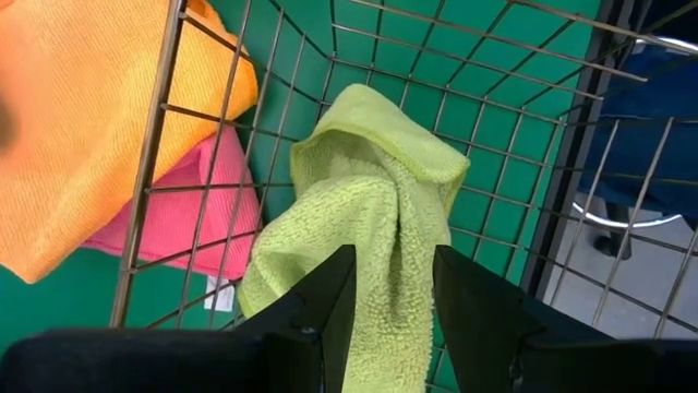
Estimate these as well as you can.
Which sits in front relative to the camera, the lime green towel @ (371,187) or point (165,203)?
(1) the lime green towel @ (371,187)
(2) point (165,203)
1
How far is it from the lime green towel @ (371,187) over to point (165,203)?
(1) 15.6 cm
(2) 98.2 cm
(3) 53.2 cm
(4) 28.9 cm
1
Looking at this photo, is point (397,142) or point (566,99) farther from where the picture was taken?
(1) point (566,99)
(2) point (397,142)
1
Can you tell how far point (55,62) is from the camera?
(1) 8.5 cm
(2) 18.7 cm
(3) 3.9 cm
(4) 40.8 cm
2
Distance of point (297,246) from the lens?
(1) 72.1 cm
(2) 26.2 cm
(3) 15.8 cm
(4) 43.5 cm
3
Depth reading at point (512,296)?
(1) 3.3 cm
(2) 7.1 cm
2
